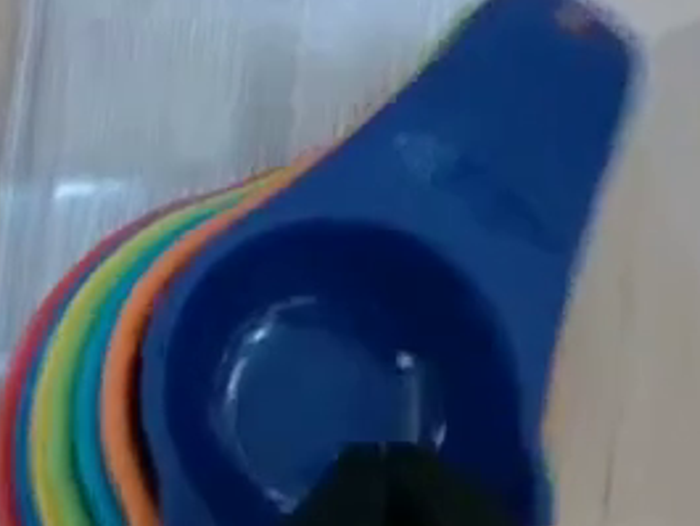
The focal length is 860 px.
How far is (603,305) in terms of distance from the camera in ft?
0.661

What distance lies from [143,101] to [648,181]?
0.384 ft

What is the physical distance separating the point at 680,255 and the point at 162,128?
0.403 ft

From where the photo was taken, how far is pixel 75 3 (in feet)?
0.625

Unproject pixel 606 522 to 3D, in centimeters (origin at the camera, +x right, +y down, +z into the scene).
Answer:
(5.9, 6.0, 19.8)

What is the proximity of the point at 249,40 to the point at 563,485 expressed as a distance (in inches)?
4.85

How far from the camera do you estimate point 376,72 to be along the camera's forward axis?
196 millimetres

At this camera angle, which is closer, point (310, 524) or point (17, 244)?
point (310, 524)

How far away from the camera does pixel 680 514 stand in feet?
0.658

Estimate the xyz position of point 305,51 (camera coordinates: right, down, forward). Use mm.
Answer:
(-10, -47, 194)

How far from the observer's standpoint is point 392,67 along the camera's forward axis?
196 mm

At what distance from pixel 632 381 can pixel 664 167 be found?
5.0 centimetres

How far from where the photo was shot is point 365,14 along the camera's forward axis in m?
0.196

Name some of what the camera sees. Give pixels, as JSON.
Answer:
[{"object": "dark blue cup", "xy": [344, 379]}]

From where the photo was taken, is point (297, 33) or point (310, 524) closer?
point (310, 524)

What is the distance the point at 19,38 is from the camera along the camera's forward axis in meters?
0.189

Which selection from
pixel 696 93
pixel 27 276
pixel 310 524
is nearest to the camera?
pixel 310 524

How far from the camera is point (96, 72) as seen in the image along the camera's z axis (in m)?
0.190
